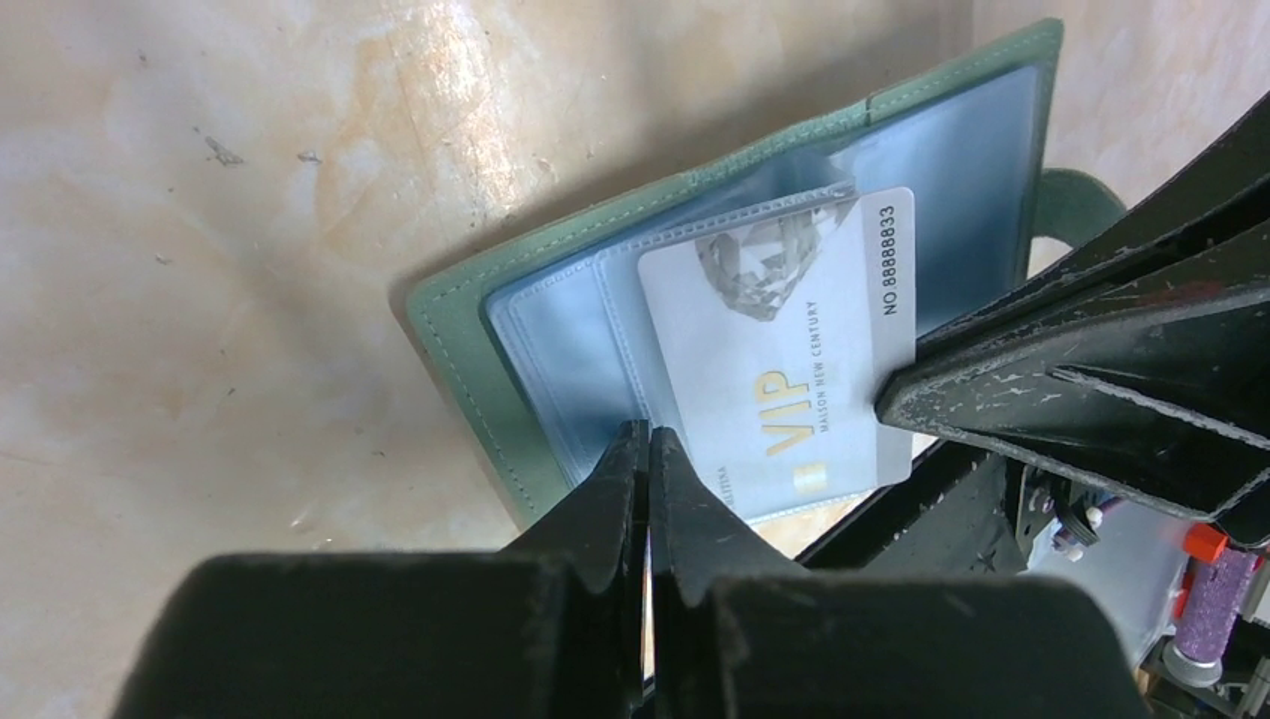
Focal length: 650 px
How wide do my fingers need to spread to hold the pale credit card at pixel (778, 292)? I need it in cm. roughly 5.5 centimeters
